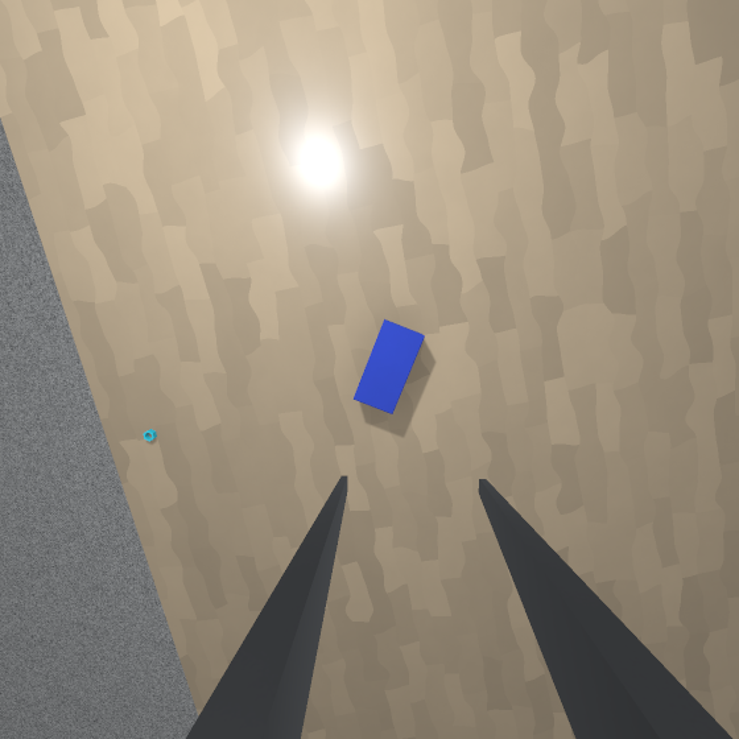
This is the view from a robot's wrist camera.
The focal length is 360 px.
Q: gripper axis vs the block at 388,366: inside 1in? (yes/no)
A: Yes
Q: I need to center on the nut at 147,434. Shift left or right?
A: left
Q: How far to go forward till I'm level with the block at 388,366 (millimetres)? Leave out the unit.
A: 253
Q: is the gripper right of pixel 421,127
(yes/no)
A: No
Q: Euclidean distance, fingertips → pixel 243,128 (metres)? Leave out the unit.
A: 0.437
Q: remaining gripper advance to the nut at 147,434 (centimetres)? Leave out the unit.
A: 29.0
